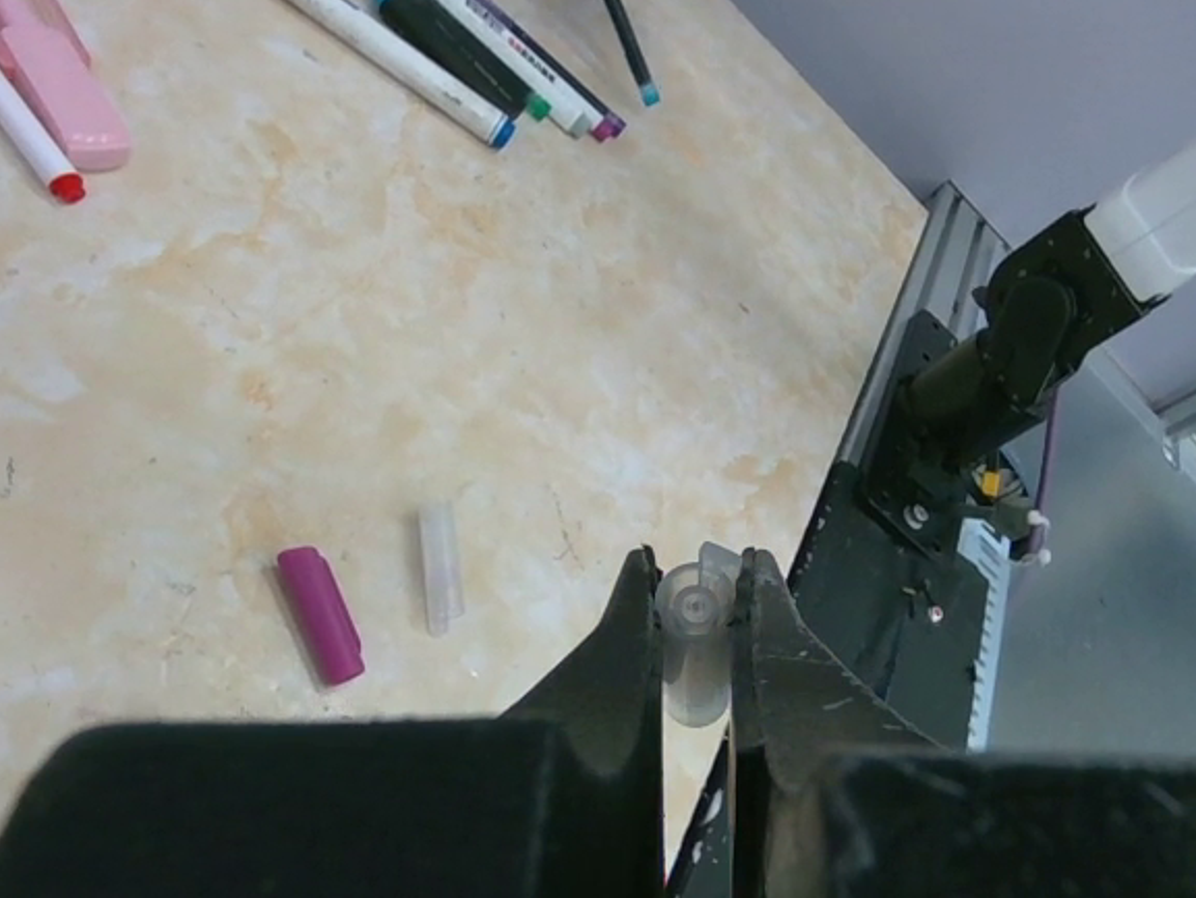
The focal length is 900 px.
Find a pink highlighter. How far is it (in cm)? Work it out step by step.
Pixel: (17, 17)
Opposite edges: (9, 76), (77, 36)
Size in pixels = sqrt((77 - 9)^2 + (76 - 36)^2) = 79 px
True size ≈ 2.6 cm
Depth = focal length * true size / size in pixels = 900 * 2.6 / 79 = 29.6 cm
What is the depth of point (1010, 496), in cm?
55.7
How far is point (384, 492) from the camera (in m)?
0.304
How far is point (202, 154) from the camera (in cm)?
32.0
